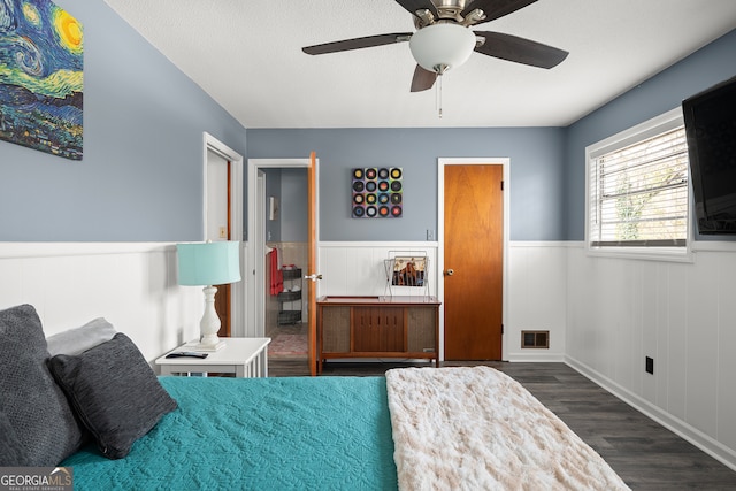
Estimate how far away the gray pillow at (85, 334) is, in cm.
152.1
